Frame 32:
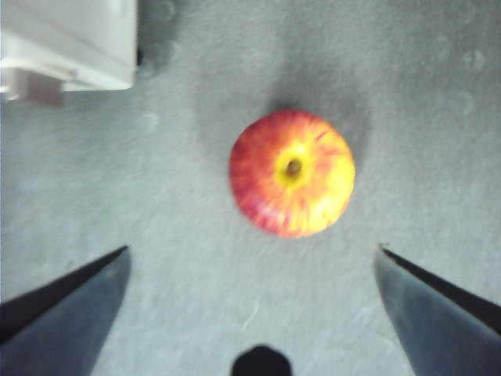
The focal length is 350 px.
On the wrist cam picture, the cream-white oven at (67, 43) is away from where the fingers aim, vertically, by 8cm up.
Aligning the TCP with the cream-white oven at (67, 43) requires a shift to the left.
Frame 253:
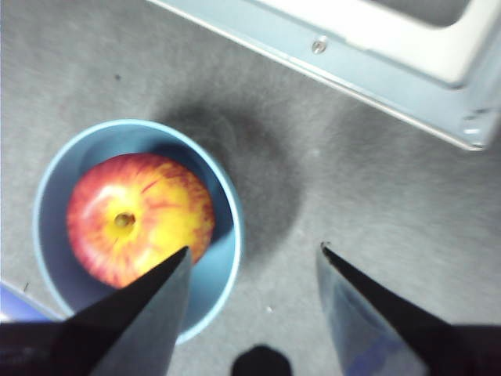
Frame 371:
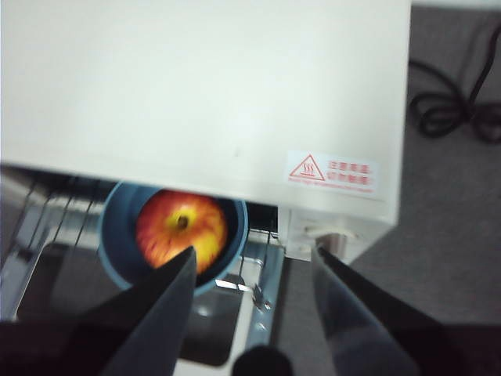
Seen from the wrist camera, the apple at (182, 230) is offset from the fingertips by 6cm to the left.
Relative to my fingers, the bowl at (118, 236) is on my left.
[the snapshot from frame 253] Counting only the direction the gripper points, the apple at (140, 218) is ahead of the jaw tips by 4cm.
